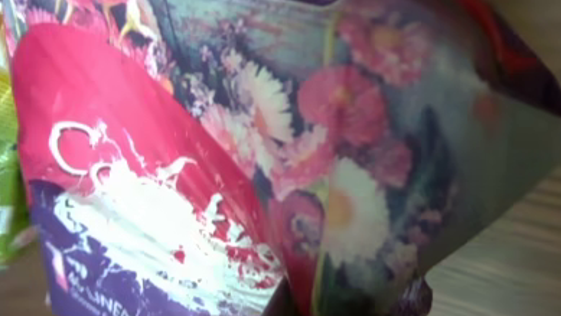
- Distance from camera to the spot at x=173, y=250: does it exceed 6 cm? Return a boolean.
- true
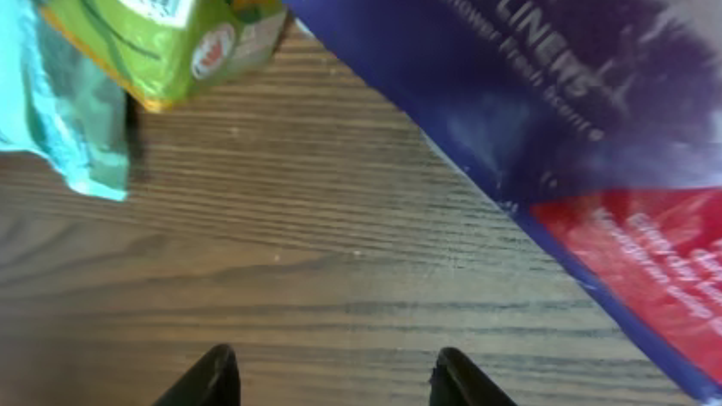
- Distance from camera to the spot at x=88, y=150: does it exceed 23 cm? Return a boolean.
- false
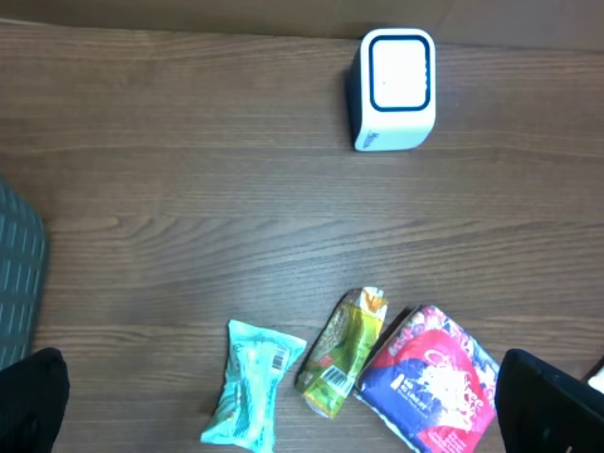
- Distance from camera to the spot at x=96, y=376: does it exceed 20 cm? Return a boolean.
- true
